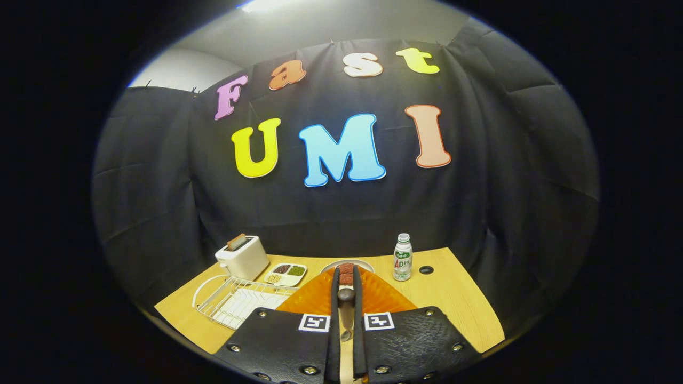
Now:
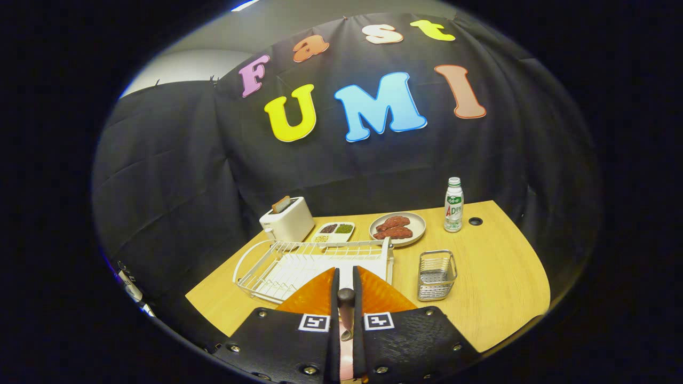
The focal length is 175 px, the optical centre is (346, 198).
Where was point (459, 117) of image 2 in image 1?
[420, 166]
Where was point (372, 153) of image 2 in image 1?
[329, 200]
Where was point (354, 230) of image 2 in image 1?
[306, 273]
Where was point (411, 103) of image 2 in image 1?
[372, 150]
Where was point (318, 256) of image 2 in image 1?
[270, 295]
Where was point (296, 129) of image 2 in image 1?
[258, 166]
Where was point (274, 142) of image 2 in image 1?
[236, 174]
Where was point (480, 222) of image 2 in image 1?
[431, 270]
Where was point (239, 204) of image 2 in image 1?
[199, 230]
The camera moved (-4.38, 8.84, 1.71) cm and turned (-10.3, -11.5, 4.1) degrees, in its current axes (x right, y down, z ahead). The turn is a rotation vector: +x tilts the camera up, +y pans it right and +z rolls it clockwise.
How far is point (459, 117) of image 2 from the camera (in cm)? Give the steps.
Match in image 1: (420, 166)
Lens distortion: too large to triangulate
Depth by eye: about 50.3 cm
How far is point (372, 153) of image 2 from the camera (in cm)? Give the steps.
Match in image 1: (329, 200)
Lens distortion: too large to triangulate
Depth by eye: about 69.6 cm
